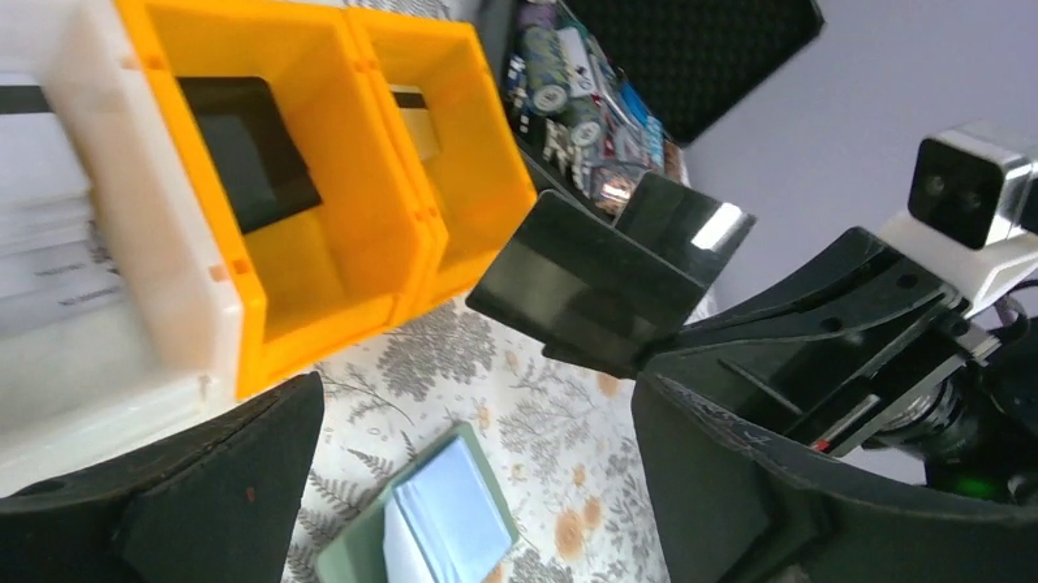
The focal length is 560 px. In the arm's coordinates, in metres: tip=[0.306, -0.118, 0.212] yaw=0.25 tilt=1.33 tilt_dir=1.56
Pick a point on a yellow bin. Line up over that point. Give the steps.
Yellow bin: at (330, 272)
Going straight down, the gripper lands at: (193, 447)
Gap right in the picture ≈ 0.061 m
Gap up in the picture ≈ 0.114 m
Picture right, in the arm's axes = (cos(yaw), sin(yaw)) = (cos(0.25), sin(0.25)) = (0.969, 0.247)
Picture up, in the arm's axes = (-sin(yaw), cos(yaw)) = (-0.247, 0.969)
Move = gap right × picture right + gap up × picture up = 0.061 × (0.969, 0.247) + 0.114 × (-0.247, 0.969) = (0.031, 0.126) m
New position = tip + move = (0.306, -0.118) + (0.031, 0.126) = (0.337, 0.008) m
Distance to move = √(0.031² + 0.126²) = 0.130 m
Lined up before moving (within 0.02 m)? 0.130 ≥ 0.02, so no
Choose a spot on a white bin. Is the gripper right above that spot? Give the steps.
White bin: at (73, 391)
Going straight down, the gripper lands at: (193, 447)
Gap right in the picture ≈ -0.055 m
Gap up in the picture ≈ 0.019 m
Picture right, in the arm's axes = (cos(yaw), sin(yaw)) = (cos(0.25), sin(0.25)) = (0.969, 0.247)
Picture up, in the arm's axes = (-sin(yaw), cos(yaw)) = (-0.247, 0.969)
Move = gap right × picture right + gap up × picture up = -0.055 × (0.969, 0.247) + 0.019 × (-0.247, 0.969) = (-0.058, 0.005) m
New position = tip + move = (0.306, -0.118) + (-0.058, 0.005) = (0.248, -0.113) m
Distance to move = √((-0.058)² + 0.005²) = 0.058 m
Lined up (within 0.02 m)? 0.058 ≥ 0.02, so no
